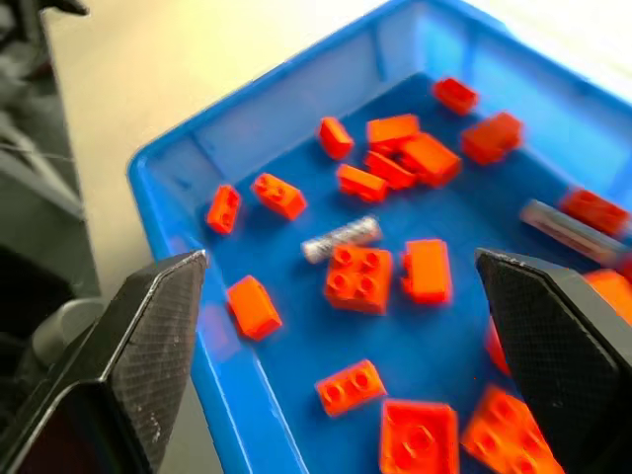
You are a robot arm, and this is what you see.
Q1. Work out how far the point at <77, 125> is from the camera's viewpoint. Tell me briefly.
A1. It's 15.6 in away.

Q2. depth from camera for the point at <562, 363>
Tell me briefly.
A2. I'd estimate 2.7 in.

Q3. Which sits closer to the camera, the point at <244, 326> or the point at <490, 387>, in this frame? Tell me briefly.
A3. Closer: the point at <490, 387>

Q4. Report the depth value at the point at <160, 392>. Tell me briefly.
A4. I'd estimate 2.7 in.

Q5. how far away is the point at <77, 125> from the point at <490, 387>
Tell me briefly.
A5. It comes to 16.9 in.

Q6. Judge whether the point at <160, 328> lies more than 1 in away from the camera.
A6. Yes

